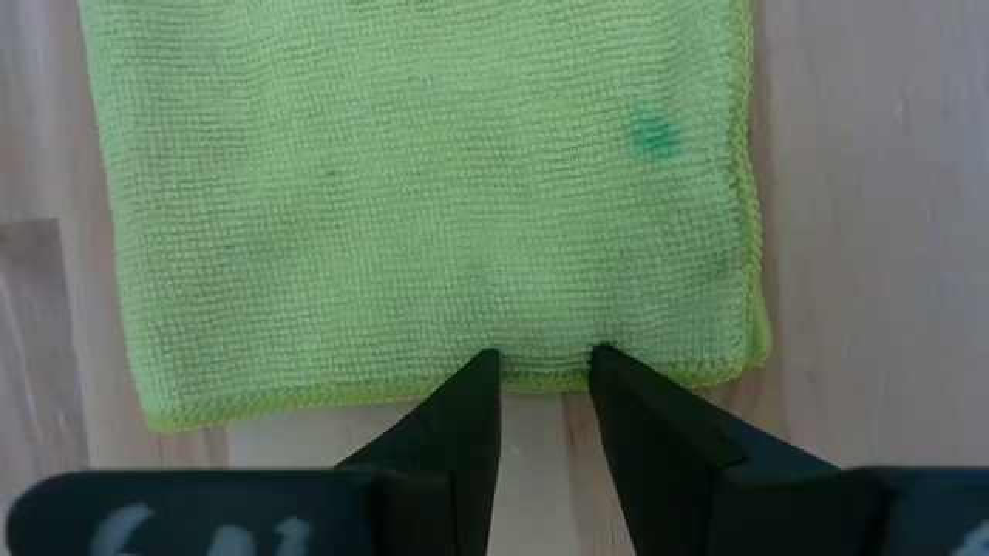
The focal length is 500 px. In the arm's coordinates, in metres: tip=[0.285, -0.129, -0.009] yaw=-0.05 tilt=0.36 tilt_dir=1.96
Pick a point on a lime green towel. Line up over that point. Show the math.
Lime green towel: at (430, 179)
Where the gripper would land: (545, 370)
Gap right in the picture ≈ -0.024 m
Gap up in the picture ≈ 0.041 m
Picture right, in the arm's axes = (cos(yaw), sin(yaw)) = (cos(-0.05), sin(-0.05)) = (0.999, -0.050)
Picture up, in the arm's axes = (-sin(yaw), cos(yaw)) = (0.050, 0.999)
Move = gap right * picture right + gap up * picture up = -0.024 * (0.999, -0.050) + 0.041 * (0.050, 0.999) = (-0.022, 0.042) m
New position = tip + move = (0.285, -0.129) + (-0.022, 0.042) = (0.263, -0.087) m
Length of the move = sqrt((-0.022)^2 + 0.042^2) = 0.047 m
Lined up already (within 0.02 m)? 0.047 >= 0.02, so no
